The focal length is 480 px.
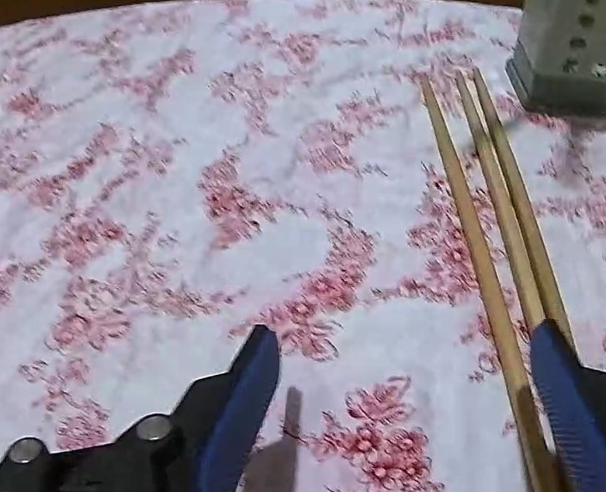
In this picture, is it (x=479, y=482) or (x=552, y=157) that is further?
(x=552, y=157)

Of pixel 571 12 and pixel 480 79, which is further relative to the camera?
pixel 480 79

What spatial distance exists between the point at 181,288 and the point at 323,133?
0.349 ft

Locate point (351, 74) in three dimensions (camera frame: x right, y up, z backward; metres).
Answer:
(0.027, 0.101, -0.269)

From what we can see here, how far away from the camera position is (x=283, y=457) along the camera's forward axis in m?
0.139

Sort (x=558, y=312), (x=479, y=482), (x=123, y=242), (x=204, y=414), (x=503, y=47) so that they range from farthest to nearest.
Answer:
(x=503, y=47), (x=123, y=242), (x=558, y=312), (x=479, y=482), (x=204, y=414)

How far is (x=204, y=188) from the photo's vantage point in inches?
8.48

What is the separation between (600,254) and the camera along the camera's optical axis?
17.3cm

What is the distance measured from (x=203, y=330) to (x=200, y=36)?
232 mm

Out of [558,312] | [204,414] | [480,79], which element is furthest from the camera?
[480,79]

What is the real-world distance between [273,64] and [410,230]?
0.152 metres

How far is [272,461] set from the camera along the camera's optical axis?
13.8 cm

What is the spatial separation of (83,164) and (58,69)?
131 mm

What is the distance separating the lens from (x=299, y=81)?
26.8 centimetres

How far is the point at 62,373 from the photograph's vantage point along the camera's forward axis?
16.0 centimetres

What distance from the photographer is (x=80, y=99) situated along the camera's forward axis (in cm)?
27.6

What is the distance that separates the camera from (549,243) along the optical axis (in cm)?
18.0

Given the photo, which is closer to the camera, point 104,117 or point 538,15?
point 538,15

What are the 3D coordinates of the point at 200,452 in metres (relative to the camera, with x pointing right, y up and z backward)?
(-0.019, -0.036, -0.077)

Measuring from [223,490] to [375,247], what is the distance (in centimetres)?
12.5

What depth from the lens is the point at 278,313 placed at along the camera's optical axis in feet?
0.564

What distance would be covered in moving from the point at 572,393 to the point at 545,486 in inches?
2.51

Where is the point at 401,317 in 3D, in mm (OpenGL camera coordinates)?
(34, -25, -166)
